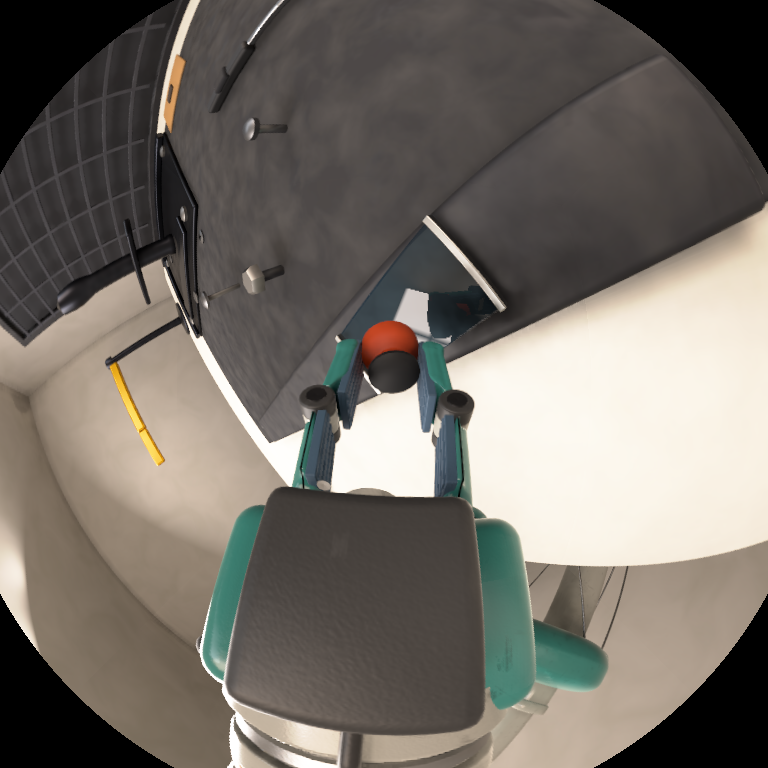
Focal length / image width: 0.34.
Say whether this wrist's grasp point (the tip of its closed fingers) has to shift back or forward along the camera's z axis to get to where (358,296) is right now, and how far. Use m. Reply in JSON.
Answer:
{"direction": "forward", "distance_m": 0.049}

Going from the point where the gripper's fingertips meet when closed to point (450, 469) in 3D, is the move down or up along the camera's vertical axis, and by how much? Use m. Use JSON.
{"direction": "down", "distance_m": 0.032}

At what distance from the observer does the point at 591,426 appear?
5.33 inches

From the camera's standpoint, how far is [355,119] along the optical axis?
11.2cm

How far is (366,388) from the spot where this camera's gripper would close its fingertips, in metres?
0.106

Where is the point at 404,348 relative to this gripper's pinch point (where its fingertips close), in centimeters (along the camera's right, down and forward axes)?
(0.8, -1.3, -0.4)

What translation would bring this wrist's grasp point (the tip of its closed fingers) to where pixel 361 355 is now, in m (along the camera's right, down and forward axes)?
(-0.015, -0.010, 0.006)

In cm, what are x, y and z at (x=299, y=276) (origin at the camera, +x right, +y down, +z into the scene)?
(-8.5, -10.8, 24.1)

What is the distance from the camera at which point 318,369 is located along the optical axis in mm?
282

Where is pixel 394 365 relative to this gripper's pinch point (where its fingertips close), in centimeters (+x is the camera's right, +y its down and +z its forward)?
(0.2, -0.4, -1.4)

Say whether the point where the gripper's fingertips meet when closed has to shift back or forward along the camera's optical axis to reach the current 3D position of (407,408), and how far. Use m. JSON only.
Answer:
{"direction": "forward", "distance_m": 0.117}

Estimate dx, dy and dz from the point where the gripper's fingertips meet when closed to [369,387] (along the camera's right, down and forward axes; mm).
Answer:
(-16, 8, 100)

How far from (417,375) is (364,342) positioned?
0.033 metres

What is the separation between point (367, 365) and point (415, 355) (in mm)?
26

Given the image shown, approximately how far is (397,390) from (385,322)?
1.44 inches

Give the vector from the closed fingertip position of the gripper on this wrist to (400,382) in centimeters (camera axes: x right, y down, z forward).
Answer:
(0.5, 0.4, -0.7)

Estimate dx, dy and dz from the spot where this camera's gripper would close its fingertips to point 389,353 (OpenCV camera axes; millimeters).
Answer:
(0, -9, -15)

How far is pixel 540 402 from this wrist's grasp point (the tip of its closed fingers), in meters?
0.106

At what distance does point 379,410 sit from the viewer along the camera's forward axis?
0.287m

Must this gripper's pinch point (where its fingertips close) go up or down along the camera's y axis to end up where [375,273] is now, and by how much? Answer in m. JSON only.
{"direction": "up", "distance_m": 0.069}
